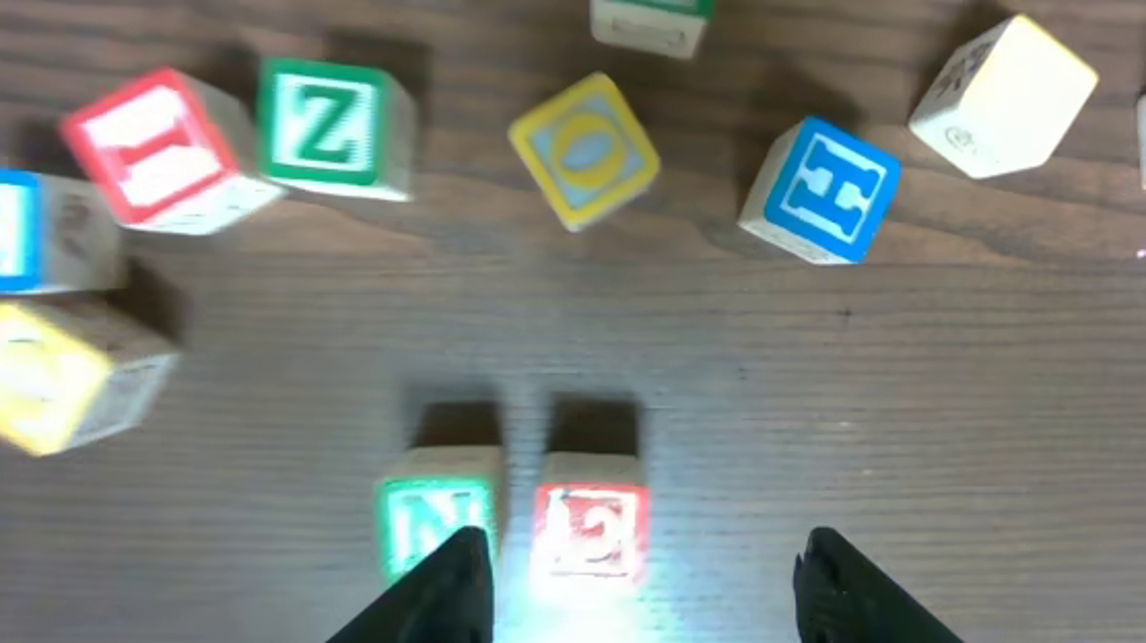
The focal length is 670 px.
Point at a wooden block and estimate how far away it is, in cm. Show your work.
Position in the image: (998, 110)
Endpoints: (949, 60), (1058, 141)
Size in pixels = sqrt((1058 - 949)^2 + (141 - 60)^2) = 136 px
Physical size ≈ 3.9 cm
Distance from the camera = focal length * physical size / size in pixels = 670 * 3.9 / 136 = 19.2 cm
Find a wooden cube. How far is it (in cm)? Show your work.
Position in the image: (73, 367)
Endpoints: (76, 297), (76, 446)
Size in pixels = 446 - 297 = 149 px
Physical size ≈ 4.0 cm
Distance from the camera = focal length * physical size / size in pixels = 670 * 4.0 / 149 = 18.0 cm
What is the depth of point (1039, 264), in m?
0.22
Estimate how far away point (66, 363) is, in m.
0.17
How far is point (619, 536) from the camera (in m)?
0.18
